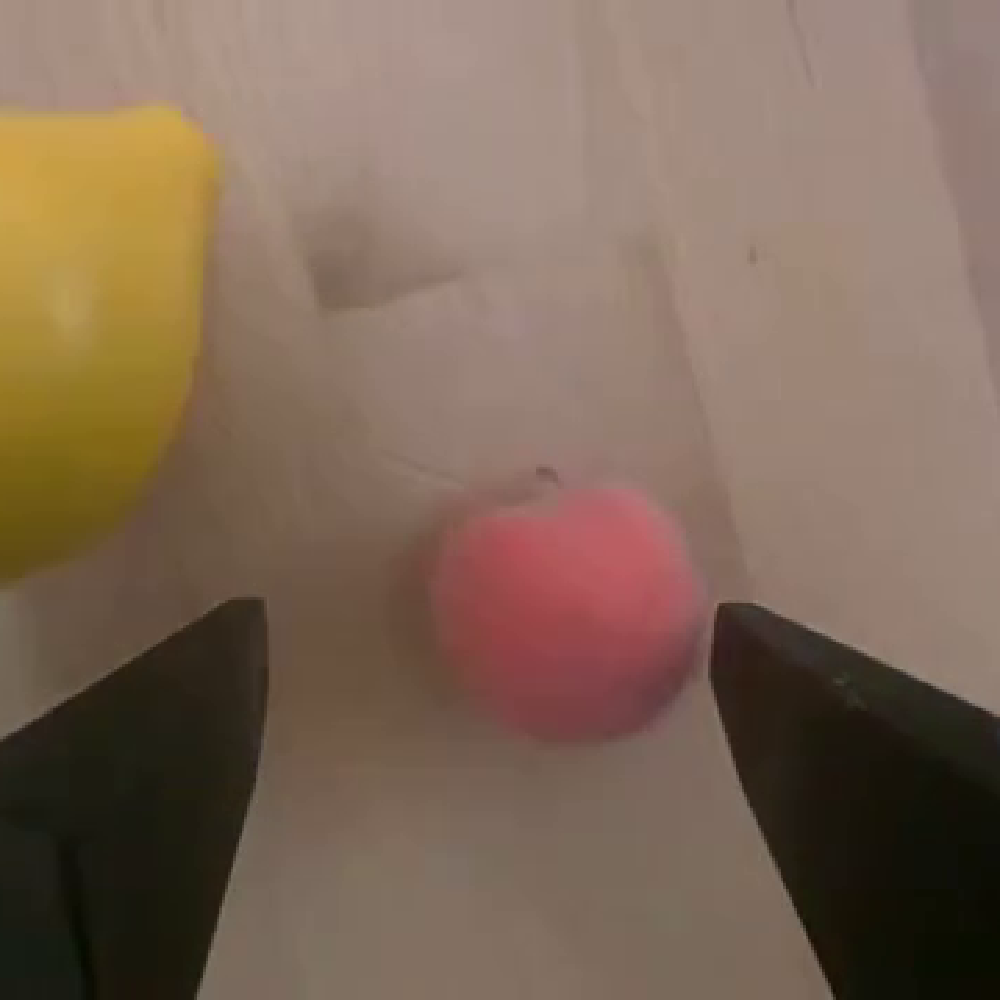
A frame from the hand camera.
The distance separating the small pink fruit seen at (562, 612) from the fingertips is 8 mm.
